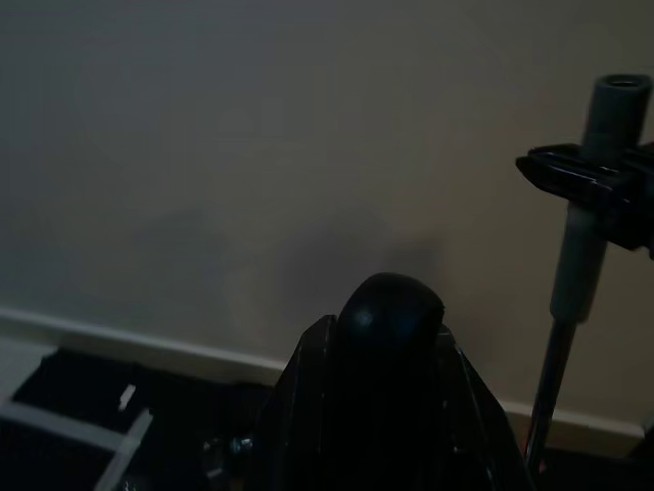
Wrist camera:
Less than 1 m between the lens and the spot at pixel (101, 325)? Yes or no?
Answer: yes
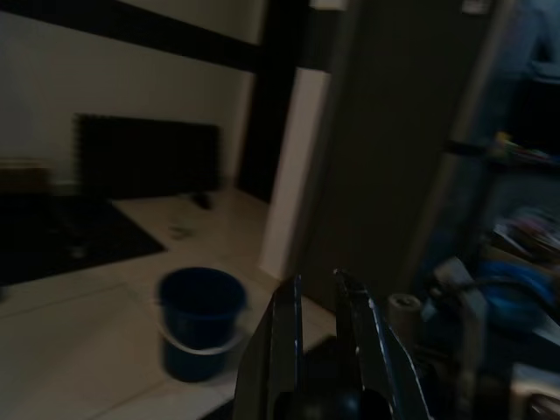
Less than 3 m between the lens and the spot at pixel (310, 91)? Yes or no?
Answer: yes
